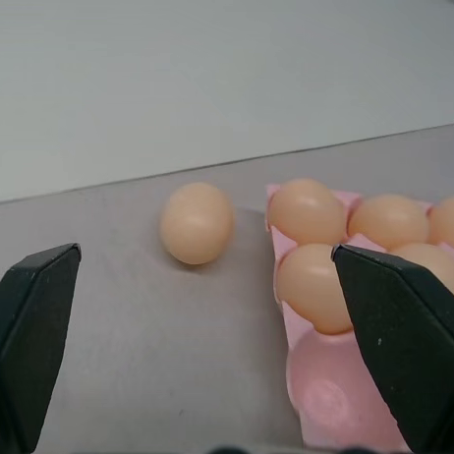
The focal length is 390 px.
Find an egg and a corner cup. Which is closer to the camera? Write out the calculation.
Egg: pixel (196, 223), depth ≈ 20.1 cm
Corner cup: pixel (328, 399), depth ≈ 15.8 cm
Depths: 15.8 < 20.1
Closer: corner cup
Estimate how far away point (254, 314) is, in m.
0.198
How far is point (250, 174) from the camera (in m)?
0.278
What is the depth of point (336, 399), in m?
0.158
